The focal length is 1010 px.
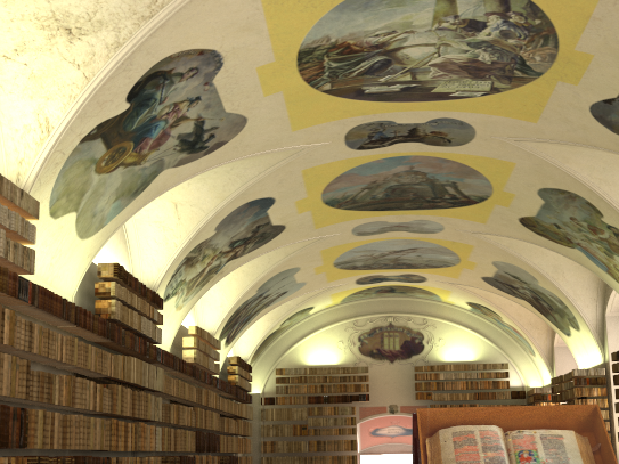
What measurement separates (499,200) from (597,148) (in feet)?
17.2

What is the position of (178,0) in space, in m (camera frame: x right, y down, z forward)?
(-1.52, -2.69, 11.77)

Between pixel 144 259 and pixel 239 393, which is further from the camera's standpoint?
pixel 239 393

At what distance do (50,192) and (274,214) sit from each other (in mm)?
9317

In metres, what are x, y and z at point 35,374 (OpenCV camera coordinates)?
(-3.32, 1.73, 12.33)

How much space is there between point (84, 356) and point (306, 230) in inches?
438

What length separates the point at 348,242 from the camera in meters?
27.7

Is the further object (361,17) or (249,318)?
(249,318)

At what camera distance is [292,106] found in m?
16.4

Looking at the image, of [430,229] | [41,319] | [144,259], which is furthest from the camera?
[430,229]

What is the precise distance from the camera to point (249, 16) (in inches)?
505

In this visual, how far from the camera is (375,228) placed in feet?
86.9

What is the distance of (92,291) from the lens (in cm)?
1745

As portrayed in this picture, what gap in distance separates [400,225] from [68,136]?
14.5 m

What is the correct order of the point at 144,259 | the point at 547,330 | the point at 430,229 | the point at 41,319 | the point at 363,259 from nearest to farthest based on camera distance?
the point at 41,319 < the point at 144,259 < the point at 430,229 < the point at 363,259 < the point at 547,330

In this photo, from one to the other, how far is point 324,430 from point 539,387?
8.06 meters

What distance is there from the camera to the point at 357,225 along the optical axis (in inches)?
1016

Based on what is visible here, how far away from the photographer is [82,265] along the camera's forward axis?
1588cm

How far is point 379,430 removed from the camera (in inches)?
1501

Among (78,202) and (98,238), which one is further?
(98,238)

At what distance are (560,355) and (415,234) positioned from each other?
34.8 feet

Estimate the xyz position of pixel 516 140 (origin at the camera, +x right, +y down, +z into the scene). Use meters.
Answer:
(3.81, -1.68, 18.52)

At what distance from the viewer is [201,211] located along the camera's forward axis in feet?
65.2
